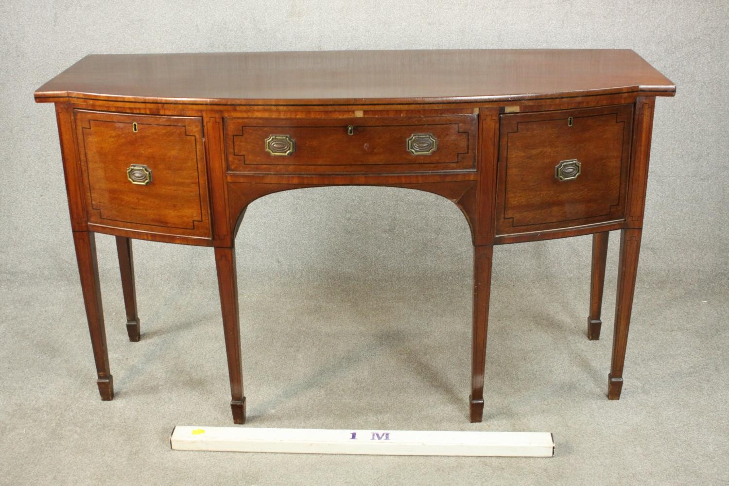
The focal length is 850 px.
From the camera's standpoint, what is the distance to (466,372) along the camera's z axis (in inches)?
106

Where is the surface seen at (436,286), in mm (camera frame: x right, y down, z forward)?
(275, 164, 3232)

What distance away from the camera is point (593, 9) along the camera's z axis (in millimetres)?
2928

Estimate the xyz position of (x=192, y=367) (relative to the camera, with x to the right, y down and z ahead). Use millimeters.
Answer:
(-556, 404, 2750)

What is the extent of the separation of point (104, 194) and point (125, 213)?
0.25ft

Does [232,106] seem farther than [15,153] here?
No

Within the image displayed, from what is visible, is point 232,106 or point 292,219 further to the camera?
point 292,219

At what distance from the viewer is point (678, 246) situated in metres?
3.24

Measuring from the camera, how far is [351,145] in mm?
2121

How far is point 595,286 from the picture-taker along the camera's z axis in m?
2.85

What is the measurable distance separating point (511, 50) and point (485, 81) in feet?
1.51

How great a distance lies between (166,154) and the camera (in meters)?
2.18

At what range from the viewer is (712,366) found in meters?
2.69

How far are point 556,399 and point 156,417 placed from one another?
1.19 m

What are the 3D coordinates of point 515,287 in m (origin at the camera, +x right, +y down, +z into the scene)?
(0.57, 0.17, 3.22)

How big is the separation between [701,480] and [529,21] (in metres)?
1.60

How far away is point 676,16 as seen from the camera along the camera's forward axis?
2.93m

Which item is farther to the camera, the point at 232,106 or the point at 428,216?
the point at 428,216

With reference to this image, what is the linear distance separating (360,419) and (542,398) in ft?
1.82

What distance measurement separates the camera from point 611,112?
7.14 ft

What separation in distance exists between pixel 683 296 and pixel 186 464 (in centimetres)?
189
